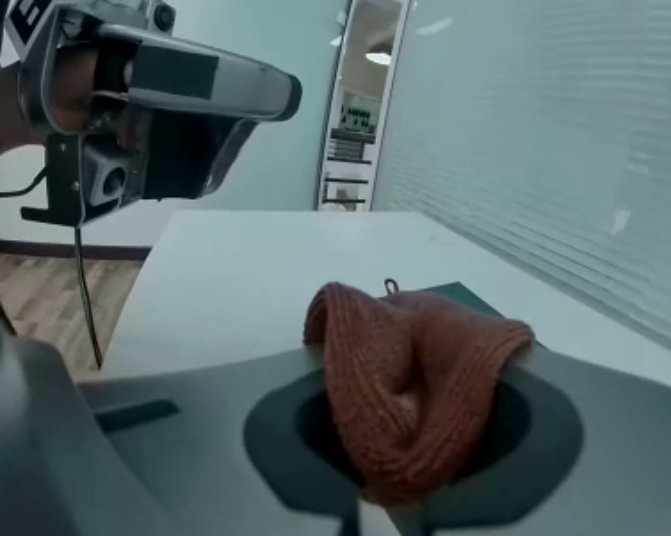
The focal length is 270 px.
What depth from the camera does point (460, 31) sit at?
1.582 feet

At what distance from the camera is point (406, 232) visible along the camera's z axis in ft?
1.99

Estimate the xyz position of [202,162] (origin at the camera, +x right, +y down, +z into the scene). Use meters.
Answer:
(-0.082, -0.057, 0.153)

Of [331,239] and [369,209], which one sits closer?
[331,239]

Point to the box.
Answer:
[472,300]

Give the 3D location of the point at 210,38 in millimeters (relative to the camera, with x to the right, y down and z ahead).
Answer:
(-843, -1249, 1233)

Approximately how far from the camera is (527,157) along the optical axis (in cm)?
40.3

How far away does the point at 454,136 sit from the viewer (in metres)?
0.59

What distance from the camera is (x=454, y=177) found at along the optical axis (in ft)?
2.02

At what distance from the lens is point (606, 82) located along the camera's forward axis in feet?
0.70

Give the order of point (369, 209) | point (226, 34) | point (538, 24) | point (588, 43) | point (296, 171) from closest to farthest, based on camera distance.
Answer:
point (588, 43), point (538, 24), point (369, 209), point (226, 34), point (296, 171)

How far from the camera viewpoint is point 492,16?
14.87 inches

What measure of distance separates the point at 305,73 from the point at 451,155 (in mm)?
1375

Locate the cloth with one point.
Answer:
(404, 378)

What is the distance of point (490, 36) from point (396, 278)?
607 mm

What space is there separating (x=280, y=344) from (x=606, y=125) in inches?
21.92

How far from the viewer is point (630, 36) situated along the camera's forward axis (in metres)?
0.14

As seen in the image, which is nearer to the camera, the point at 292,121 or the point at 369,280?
the point at 369,280

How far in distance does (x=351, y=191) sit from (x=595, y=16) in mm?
2416
